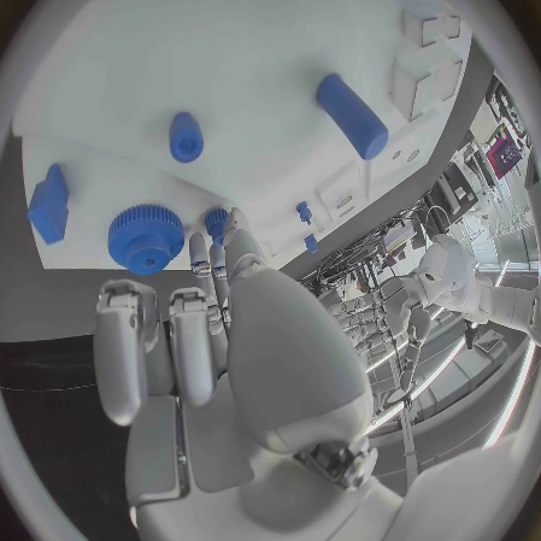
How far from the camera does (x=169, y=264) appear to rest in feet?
0.523

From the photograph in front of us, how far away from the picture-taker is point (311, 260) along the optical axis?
19.54 inches

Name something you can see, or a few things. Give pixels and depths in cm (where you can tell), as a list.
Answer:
- block [48,204]
- gear [146,236]: 9.2 cm
- long cylinder [352,115]: 5.3 cm
- short peg [184,137]: 4.6 cm

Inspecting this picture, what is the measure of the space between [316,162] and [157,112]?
0.415 ft

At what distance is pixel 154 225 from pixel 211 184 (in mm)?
47

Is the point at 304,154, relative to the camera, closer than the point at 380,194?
Yes

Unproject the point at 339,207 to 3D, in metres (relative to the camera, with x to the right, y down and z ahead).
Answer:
(0.098, -0.071, 0.213)

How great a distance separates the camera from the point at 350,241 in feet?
1.704

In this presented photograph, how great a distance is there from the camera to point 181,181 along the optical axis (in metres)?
0.089

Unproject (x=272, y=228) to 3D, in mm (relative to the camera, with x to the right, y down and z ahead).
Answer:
(3, -43, 202)

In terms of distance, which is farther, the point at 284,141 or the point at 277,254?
the point at 277,254

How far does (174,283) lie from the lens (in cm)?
20.7

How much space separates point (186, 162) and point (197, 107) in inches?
0.78

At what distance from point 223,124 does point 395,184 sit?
0.328 m

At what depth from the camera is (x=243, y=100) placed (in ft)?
0.184

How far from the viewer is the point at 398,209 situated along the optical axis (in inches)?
17.16

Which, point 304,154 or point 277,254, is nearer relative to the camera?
point 304,154

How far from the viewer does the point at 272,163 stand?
0.101 m
